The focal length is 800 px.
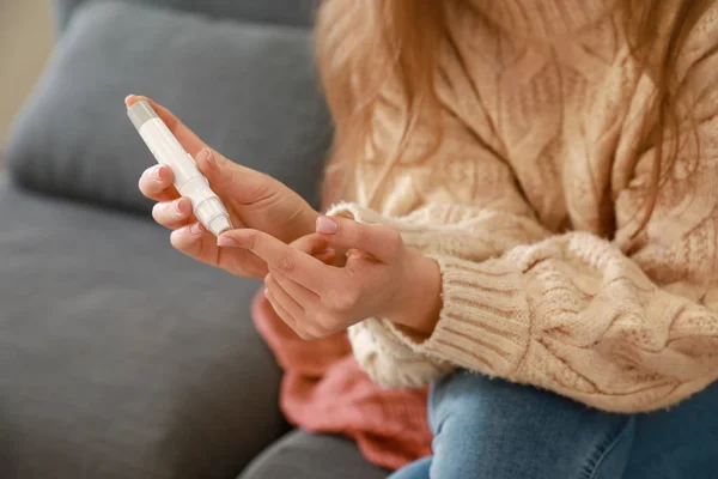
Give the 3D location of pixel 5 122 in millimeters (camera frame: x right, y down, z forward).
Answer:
(-984, -325, 2236)

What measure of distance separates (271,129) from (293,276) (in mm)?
754

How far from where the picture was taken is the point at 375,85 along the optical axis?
2.97 ft

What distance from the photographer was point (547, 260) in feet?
2.43

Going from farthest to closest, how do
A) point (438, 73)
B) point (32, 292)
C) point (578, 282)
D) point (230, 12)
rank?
point (230, 12), point (32, 292), point (438, 73), point (578, 282)

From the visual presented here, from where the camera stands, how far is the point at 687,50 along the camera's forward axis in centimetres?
72

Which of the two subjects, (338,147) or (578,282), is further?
(338,147)

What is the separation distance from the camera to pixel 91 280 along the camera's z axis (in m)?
1.24

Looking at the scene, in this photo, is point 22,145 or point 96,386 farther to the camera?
point 22,145

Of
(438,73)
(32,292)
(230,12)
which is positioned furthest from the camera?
(230,12)

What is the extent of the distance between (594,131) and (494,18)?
17 centimetres

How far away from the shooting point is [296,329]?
0.65 meters

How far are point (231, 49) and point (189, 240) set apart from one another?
826 millimetres

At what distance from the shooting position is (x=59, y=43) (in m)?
1.57

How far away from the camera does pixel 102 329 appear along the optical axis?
1108 millimetres

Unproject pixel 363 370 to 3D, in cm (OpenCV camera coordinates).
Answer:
(0, 15, 95)

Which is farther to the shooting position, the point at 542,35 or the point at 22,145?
the point at 22,145

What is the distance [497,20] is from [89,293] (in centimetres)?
72

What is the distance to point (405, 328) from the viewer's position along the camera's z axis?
2.40 feet

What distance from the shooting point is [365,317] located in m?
0.66

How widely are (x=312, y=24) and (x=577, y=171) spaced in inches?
27.8

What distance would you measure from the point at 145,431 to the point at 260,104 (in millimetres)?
584

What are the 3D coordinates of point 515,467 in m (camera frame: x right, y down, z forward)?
(0.13, 0.19, 0.67)
